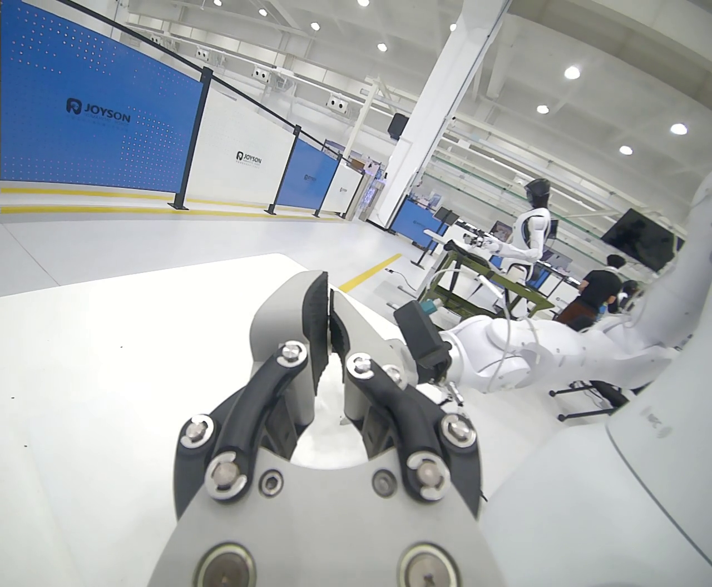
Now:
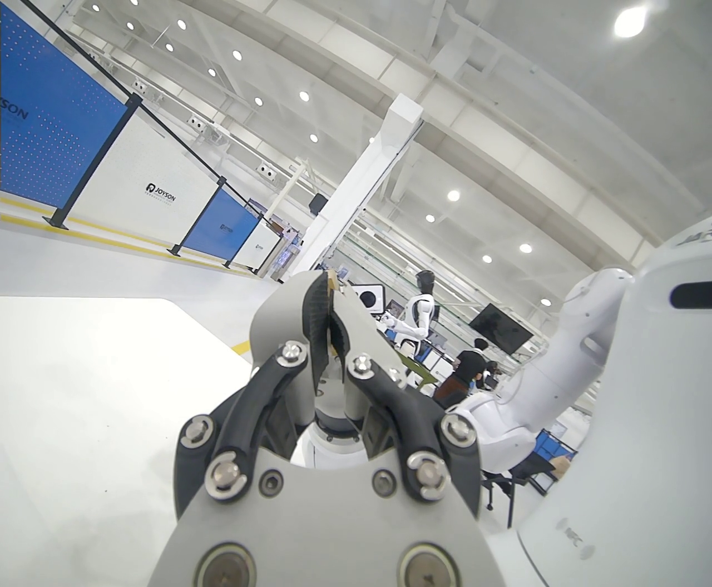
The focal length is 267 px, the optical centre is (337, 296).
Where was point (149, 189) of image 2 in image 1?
[238, 157]
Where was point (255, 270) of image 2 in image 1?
[342, 214]
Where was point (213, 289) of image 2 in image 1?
[310, 239]
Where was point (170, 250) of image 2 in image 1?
[267, 210]
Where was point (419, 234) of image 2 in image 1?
[529, 132]
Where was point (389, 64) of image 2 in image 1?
out of view
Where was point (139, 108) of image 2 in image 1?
[211, 80]
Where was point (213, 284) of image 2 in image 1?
[308, 234]
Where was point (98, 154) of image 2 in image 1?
[192, 136]
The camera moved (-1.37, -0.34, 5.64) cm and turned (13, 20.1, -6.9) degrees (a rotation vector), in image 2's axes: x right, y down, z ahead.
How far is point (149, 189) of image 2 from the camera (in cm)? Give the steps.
Match in image 1: (238, 157)
Lens distortion: small
Corrected for the turn = (238, 157) rotated by (-13, -20.1, 6.9) degrees = (145, 191)
Disparity in x = 145 - 149 = -4 px, too small to triangulate
Estimated depth ~ 242.1 cm
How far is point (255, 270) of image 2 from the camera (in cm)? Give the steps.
Match in image 1: (342, 214)
Lens distortion: small
Corrected for the turn = (342, 214) rotated by (-13, -20.1, 6.9) degrees = (253, 270)
Disparity in x = 253 - 255 = -2 px, too small to triangulate
Estimated depth ~ 560.3 cm
